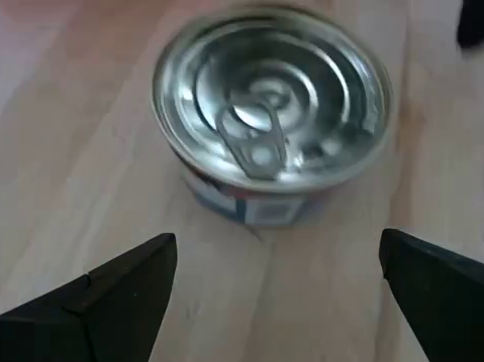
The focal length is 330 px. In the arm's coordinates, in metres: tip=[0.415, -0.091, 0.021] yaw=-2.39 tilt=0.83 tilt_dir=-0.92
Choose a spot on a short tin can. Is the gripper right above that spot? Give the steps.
Short tin can: at (272, 85)
Spot straight below the gripper: (265, 261)
Gap right in the image ≈ -0.003 m
Gap up in the image ≈ 0.054 m
Image right, in the arm's axes = (cos(yaw), sin(yaw)) = (cos(-2.39), sin(-2.39)) = (-0.731, -0.683)
Image up, in the arm's axes = (-sin(yaw), cos(yaw)) = (0.683, -0.731)
Move = gap right × image right + gap up × image up = -0.003 × (-0.731, -0.683) + 0.054 × (0.683, -0.731) = (0.039, -0.037) m
Goal = tip + move = (0.415, -0.091) + (0.039, -0.037) = (0.454, -0.128) m
Distance to move = √(0.039² + (-0.037)²) = 0.054 m
Lined up (within 0.02 m)? 0.054 ≥ 0.02, so no
